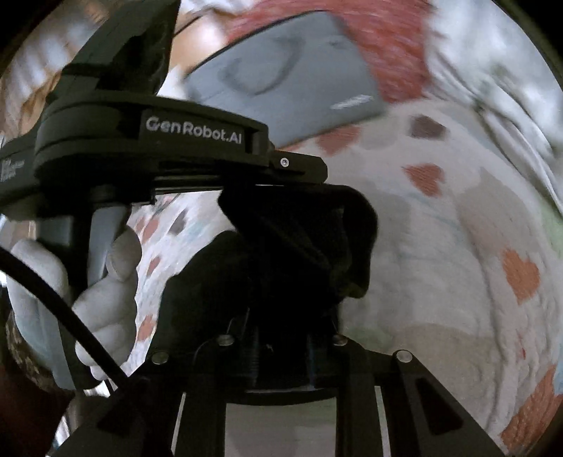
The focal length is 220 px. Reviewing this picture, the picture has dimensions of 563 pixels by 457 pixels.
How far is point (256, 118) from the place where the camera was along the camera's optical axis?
40.6 cm

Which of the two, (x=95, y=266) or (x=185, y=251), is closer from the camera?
(x=95, y=266)

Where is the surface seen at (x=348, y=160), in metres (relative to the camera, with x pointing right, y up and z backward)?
(0.108, 0.125, -0.304)

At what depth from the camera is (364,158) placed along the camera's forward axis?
29.0cm

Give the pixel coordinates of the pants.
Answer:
(299, 239)

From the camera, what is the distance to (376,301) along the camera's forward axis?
0.576ft

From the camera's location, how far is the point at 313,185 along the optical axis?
0.125m

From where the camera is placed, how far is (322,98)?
1.136 feet

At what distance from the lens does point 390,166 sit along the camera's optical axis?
0.848 ft

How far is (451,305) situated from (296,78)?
0.448 metres

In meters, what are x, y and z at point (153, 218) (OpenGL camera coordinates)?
(-0.384, 0.075, -0.590)

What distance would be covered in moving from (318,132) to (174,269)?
15.29 inches

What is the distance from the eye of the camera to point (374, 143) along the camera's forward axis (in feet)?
0.973

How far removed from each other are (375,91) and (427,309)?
0.379 metres

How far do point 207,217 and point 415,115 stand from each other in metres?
0.452

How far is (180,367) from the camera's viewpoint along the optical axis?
0.065m

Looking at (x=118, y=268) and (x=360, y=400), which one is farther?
(x=118, y=268)
